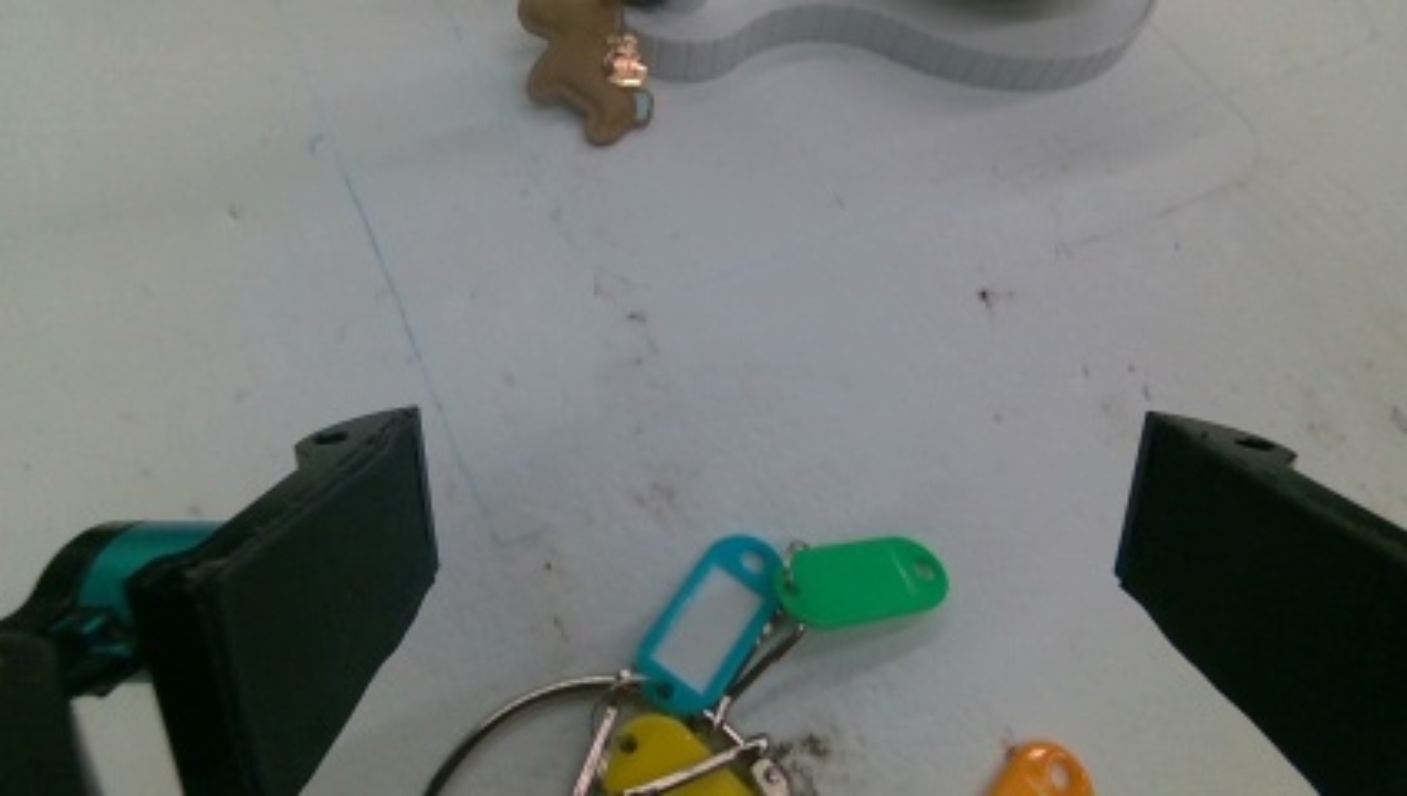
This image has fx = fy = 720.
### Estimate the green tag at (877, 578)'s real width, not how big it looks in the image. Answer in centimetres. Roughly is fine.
2 cm.

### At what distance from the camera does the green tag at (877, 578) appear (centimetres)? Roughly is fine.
18 cm.

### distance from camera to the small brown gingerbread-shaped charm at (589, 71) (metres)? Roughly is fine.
0.24 m.

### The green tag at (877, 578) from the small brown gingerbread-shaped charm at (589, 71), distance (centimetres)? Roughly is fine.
18 cm.

